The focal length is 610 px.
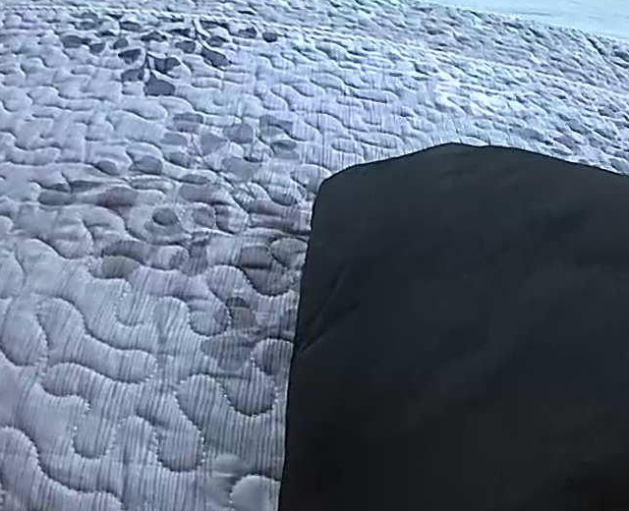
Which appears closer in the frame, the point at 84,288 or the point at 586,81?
the point at 84,288

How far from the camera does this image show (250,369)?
0.255m

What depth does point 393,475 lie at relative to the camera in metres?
0.159

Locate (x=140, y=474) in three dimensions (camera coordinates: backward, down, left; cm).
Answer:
(-21.3, 8.0, 6.9)

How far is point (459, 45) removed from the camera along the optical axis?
0.562m

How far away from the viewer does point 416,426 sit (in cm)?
16.8

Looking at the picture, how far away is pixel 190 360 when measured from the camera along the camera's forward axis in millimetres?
253

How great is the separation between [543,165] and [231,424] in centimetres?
16.8

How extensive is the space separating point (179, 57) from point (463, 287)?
0.352 m

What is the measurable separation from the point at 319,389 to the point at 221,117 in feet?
0.854

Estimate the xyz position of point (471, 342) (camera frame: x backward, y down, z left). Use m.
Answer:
(-0.183, 0.027, -0.049)

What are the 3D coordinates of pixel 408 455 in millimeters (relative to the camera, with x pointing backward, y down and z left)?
(-162, 56, -26)

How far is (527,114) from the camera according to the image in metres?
0.465

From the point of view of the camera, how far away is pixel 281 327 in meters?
0.274

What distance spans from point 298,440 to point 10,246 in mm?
201

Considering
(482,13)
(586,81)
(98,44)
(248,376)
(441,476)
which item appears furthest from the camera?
(482,13)

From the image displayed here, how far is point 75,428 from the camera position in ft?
0.728

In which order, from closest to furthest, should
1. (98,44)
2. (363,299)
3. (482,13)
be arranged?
1. (363,299)
2. (98,44)
3. (482,13)

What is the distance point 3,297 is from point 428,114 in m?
0.316

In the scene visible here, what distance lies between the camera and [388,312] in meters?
0.200

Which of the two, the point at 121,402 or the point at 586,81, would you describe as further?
the point at 586,81

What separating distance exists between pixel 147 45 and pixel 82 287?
0.272 metres

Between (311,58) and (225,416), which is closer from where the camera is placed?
(225,416)
